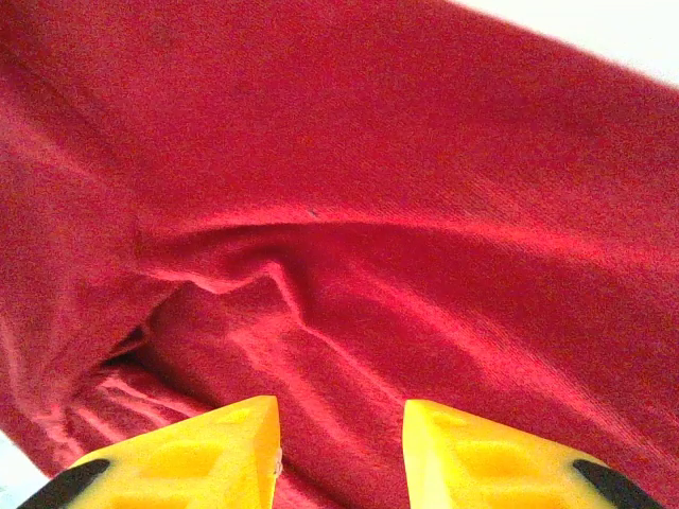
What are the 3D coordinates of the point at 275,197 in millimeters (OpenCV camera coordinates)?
(-20, -19, 132)

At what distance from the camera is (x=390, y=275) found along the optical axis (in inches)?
4.80

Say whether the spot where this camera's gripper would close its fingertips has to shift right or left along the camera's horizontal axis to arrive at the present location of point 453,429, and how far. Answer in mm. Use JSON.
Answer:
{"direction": "right", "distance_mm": 20}

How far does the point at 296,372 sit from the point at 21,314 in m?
0.141

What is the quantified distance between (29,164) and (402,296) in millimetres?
170

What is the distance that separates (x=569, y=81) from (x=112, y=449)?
0.386 ft

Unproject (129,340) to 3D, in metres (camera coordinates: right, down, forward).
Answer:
(-0.086, 0.034, 0.171)

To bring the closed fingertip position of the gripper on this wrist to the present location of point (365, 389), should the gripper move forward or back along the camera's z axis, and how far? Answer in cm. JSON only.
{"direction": "forward", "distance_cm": 4.3}

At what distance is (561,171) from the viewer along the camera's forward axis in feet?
0.323

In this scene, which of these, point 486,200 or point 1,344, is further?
point 1,344

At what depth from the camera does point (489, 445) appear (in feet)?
0.230

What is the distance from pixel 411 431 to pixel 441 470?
24mm

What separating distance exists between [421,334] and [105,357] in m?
0.130

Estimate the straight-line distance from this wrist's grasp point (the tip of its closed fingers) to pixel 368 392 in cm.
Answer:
4.5

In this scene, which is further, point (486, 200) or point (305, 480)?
point (305, 480)

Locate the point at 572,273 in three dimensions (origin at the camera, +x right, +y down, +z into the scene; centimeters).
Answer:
(5.7, 0.4, 10.2)

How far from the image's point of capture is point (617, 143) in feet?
0.305

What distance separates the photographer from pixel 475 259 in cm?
11.1

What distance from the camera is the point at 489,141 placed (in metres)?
0.104

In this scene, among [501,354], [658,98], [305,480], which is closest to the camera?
[658,98]

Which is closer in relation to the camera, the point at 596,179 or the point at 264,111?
the point at 596,179

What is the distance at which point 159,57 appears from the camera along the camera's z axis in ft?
0.477

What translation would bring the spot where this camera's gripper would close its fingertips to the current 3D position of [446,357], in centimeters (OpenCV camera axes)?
(3.0, -0.7, 2.7)

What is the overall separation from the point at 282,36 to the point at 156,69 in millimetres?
54

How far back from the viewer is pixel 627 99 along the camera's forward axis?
0.091m

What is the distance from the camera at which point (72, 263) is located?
0.562ft

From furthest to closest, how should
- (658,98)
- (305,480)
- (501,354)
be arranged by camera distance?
(305,480) > (501,354) > (658,98)
